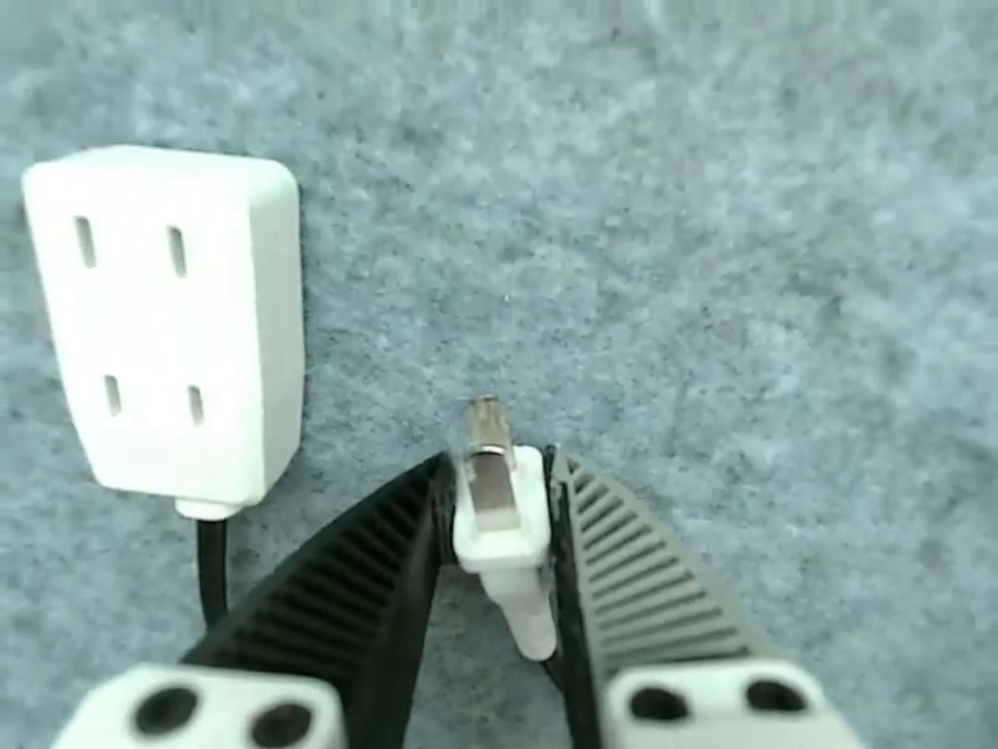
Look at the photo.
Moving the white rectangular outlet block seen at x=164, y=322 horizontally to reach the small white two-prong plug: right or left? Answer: right
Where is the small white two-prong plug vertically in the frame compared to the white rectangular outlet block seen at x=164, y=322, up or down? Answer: down
